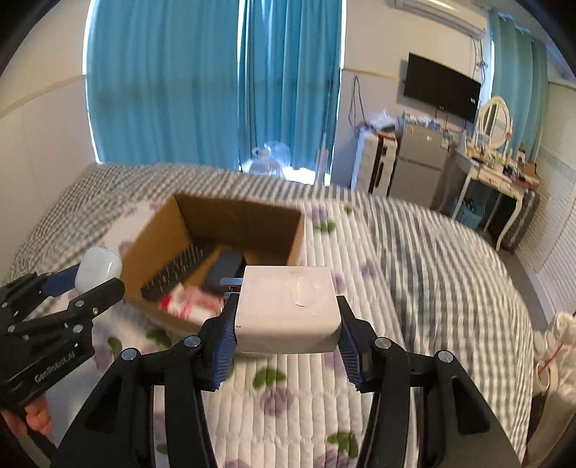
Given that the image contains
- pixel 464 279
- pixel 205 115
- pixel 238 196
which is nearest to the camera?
pixel 464 279

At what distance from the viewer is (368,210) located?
1.541ft

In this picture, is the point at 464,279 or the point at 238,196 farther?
the point at 238,196

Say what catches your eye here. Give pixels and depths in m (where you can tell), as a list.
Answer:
- box (151,245): 0.304 m
- red-and-white packet (187,302): 0.296 m
- white plug adapter (288,308): 0.102 m
- earbud case (97,268)
- black remote (176,270): 0.335 m
- dark case (225,268): 0.320 m

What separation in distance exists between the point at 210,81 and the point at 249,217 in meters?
1.80

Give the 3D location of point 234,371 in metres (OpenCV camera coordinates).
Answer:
(-0.069, 0.171, 0.253)

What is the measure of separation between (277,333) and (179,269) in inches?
11.75

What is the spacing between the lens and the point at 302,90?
1787mm

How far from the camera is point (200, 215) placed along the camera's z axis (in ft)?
1.17

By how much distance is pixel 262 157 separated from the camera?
169.6 centimetres

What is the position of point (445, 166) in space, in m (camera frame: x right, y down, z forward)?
(1.459, -0.692, 1.582)

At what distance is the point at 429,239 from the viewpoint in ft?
1.28

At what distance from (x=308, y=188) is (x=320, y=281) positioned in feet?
1.43

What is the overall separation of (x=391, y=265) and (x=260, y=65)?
2.36 meters

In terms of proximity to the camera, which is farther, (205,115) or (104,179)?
(205,115)

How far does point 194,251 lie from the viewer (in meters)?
0.37

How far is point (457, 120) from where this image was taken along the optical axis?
4.419 feet

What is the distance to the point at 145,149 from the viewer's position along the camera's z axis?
1241 millimetres
